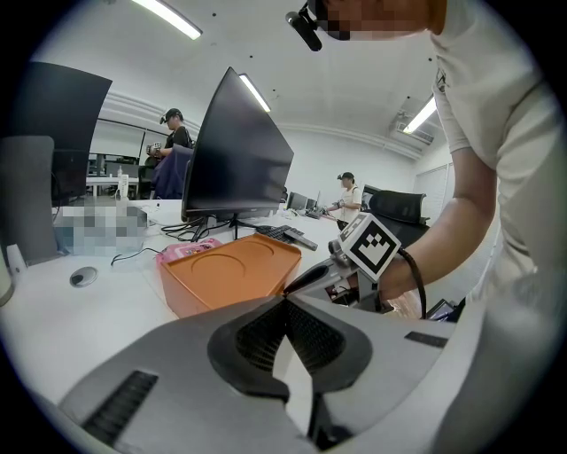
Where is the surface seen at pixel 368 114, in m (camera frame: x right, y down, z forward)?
(1.992, -2.687, 2.316)

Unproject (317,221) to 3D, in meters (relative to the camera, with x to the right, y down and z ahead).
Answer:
(0.398, -0.068, 1.591)

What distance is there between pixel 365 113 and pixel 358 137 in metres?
0.67

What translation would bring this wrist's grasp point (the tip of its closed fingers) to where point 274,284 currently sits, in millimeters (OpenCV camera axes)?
(-24, 34, 84)

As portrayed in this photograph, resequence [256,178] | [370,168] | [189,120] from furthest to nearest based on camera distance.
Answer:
[370,168]
[189,120]
[256,178]

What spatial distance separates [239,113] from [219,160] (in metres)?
0.14

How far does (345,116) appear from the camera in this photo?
2.67 meters

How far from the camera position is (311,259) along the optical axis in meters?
0.49

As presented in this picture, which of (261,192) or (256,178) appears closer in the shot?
(256,178)

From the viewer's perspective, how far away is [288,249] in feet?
1.08

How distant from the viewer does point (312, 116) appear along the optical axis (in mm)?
3067

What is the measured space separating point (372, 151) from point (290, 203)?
2979mm

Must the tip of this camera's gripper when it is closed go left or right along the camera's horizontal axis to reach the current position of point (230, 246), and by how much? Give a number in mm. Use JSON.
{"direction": "left", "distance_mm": 121}

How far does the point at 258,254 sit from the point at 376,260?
8.41 inches

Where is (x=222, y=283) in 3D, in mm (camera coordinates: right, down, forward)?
(-83, 76, 162)

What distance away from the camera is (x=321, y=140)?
3.12 meters

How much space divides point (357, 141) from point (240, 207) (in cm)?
376.3

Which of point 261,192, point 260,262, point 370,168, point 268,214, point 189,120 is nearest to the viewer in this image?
point 260,262

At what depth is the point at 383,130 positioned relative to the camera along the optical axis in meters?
2.55

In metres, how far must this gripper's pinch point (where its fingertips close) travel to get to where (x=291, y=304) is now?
0.02

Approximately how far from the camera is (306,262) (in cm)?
44.8

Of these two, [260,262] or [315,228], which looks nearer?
[260,262]

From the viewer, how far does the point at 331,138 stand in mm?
3023

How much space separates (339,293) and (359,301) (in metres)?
0.03

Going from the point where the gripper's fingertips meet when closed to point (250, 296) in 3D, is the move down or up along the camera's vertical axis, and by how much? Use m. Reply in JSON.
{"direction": "down", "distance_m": 0.034}

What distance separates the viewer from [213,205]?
339 millimetres
